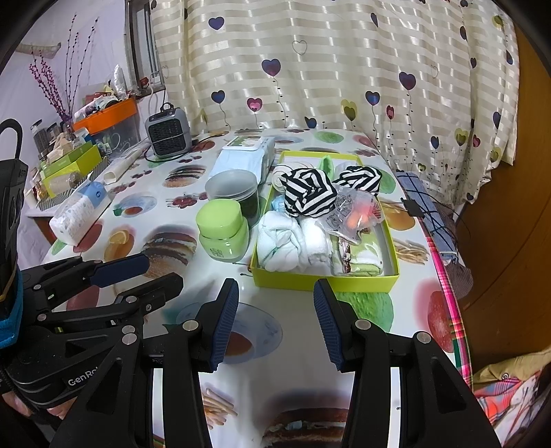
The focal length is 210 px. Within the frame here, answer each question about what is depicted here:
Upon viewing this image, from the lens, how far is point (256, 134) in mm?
592

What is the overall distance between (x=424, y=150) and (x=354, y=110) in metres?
0.31

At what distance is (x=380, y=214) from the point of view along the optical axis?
8.45 inches

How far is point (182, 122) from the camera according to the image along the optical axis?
0.46 metres

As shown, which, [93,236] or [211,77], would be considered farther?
[211,77]

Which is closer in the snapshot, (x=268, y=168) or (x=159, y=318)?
(x=159, y=318)

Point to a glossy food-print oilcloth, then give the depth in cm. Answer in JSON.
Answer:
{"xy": [300, 362], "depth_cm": 16.2}

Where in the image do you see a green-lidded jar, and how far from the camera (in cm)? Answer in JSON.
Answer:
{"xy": [222, 227], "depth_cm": 21.1}

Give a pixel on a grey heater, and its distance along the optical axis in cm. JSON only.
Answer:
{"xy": [169, 133], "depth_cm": 46.7}

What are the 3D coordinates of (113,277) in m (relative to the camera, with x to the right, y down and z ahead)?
(-0.129, 0.037, 0.132)

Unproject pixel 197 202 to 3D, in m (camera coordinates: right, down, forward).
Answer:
(-0.131, -0.050, 0.345)

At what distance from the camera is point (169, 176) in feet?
1.41

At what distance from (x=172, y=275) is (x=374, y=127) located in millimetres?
682

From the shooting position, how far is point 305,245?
214 mm

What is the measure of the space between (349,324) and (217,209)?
0.19 meters

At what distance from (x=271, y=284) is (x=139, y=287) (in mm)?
133

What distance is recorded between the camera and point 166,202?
1.164 feet

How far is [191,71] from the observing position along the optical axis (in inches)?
20.51

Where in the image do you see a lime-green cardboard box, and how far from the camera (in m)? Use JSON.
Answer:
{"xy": [298, 281], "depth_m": 0.203}

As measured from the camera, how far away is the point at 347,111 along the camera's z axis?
0.60 meters

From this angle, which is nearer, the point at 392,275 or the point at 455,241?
the point at 392,275
